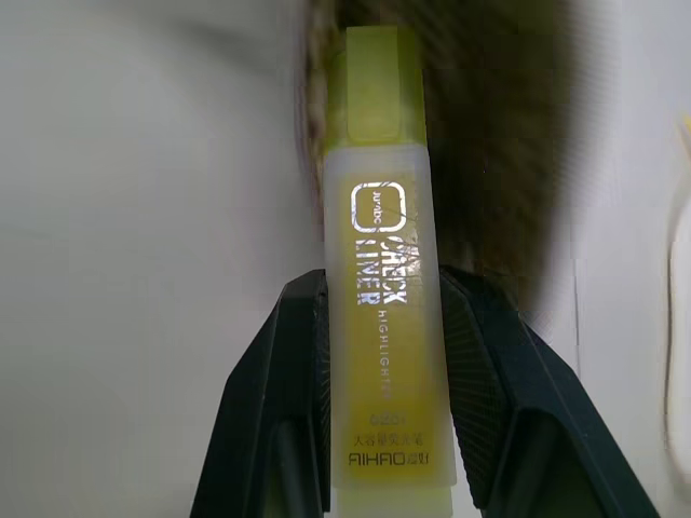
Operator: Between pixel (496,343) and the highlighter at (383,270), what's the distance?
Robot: 2.7 cm
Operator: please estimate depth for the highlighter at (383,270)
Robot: 8.4 cm
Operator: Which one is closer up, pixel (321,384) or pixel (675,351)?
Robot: pixel (321,384)
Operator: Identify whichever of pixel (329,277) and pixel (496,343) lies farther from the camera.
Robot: pixel (329,277)
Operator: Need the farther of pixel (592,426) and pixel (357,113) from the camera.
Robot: pixel (357,113)
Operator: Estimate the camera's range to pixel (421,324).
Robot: 8.2 cm
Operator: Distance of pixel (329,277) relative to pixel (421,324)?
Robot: 2.0 cm
